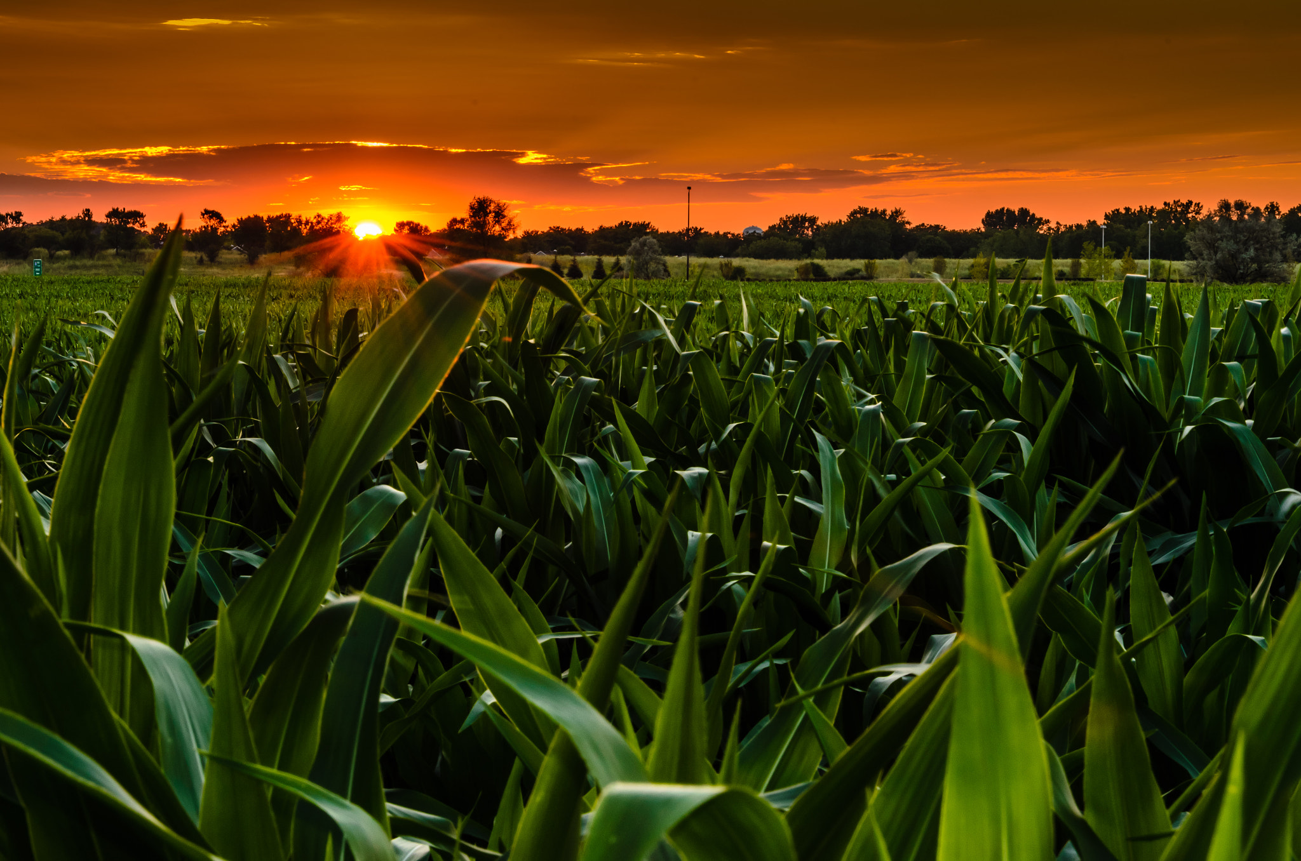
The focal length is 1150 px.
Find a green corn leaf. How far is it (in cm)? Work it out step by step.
Location: (363, 444)
Edge pixels: (242, 674), (480, 260)
Size in pixels = √((480 - 242)² + (674 - 260)²) = 478 px
Real size ≈ 43.0 cm
Distance = focal length × real size / size in pixels = 1150 × 43.0 / 478 = 103.5 cm
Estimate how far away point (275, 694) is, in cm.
106.3
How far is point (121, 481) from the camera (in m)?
1.095
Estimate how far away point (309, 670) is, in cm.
104.9
